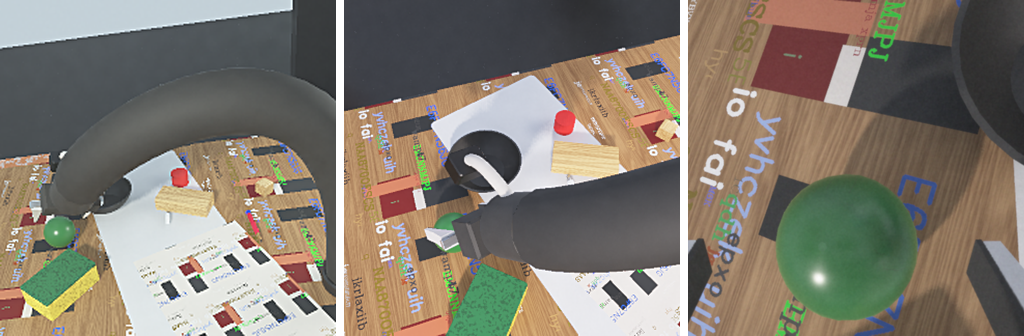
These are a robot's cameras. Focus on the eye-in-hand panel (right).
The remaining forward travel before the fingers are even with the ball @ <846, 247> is 0.007 m.
